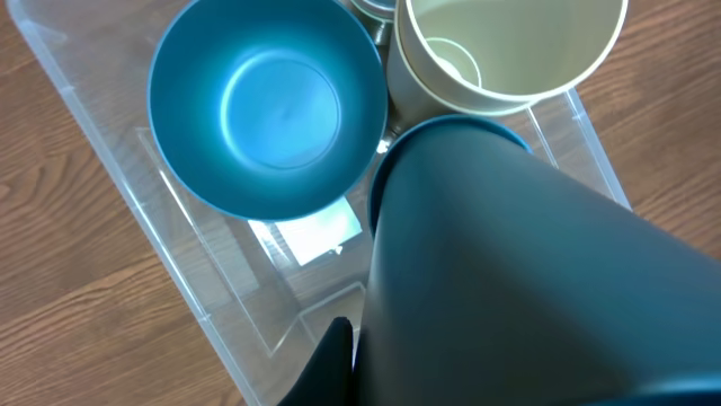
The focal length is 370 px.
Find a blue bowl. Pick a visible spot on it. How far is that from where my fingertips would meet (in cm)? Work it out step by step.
Where the fingertips would meet: pixel (358, 333), depth ≈ 9.5 cm
Blue bowl: pixel (268, 96), depth ≈ 31.8 cm
Forward = object depth - fingertip depth = 31.8 - 9.5 = 22.3 cm
Right of the fingertips ≈ -8.1 cm
Down from the fingertips ≈ -12.8 cm
Straight-line distance = √(forward² + right² + down²) = √(22.3² + (-8.1)² + (-12.8)²) = 27.0 cm
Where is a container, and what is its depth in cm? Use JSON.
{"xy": [272, 276], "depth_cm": 36.6}
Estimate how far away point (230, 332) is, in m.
0.248
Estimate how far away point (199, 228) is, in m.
0.280
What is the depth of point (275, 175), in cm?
32.1
